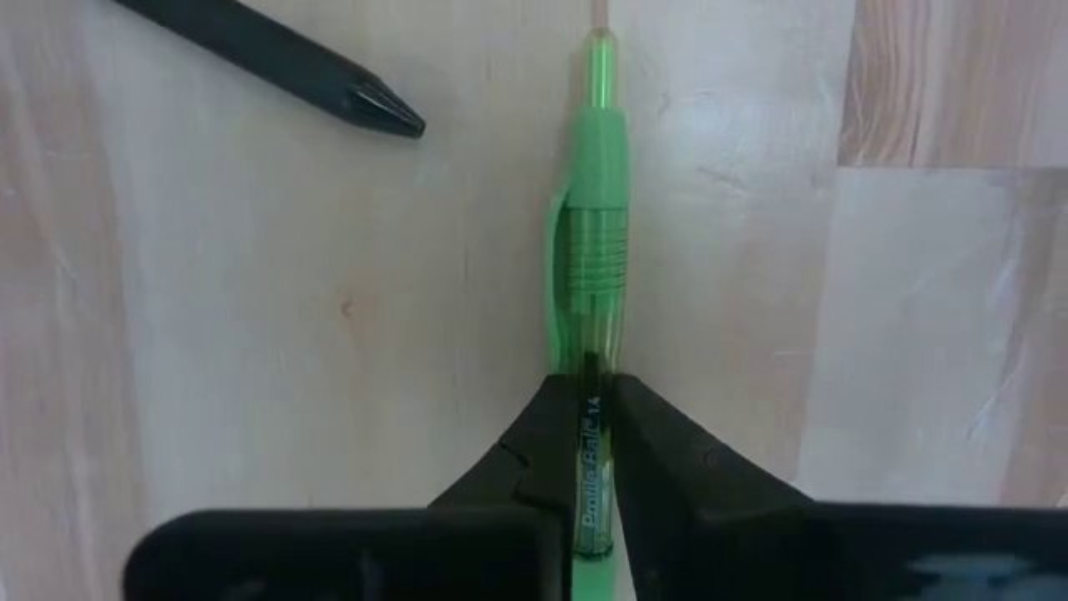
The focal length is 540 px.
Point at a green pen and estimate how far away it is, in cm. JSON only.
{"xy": [588, 217], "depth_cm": 9.7}
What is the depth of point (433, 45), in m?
0.094
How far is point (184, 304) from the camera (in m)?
0.104
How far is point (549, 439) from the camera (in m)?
0.076
